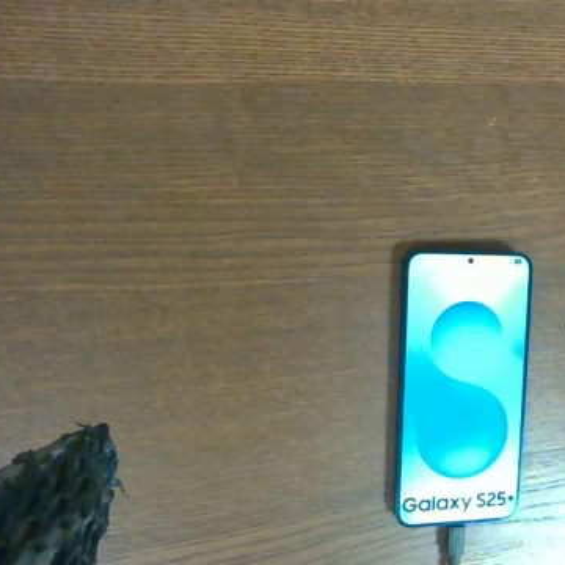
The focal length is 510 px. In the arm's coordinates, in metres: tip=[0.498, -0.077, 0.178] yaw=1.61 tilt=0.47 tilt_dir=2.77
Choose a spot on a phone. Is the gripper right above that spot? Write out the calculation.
Phone: pixel (468, 287)
Spot straight below the gripper: (289, 334)
Error right in the picture: about 0.099 m
Error up in the picture: about 0.026 m
Picture right, in the arm's axes = (cos(yaw), sin(yaw)) = (cos(1.61), sin(1.61)) = (-0.039, 0.999)
Picture up, in the arm's axes = (-sin(yaw), cos(yaw)) = (-0.999, -0.039)
Move = error right * picture right + error up * picture up = 0.099 * (-0.039, 0.999) + 0.026 * (-0.999, -0.039) = (-0.030, 0.098) m
Target = tip + move = (0.498, -0.077) + (-0.030, 0.098) = (0.468, 0.021) m
Length of the move = sqrt((-0.030)^2 + 0.098^2) = 0.102 m
Lined up (within 0.02 m)? 0.102 >= 0.02, so no
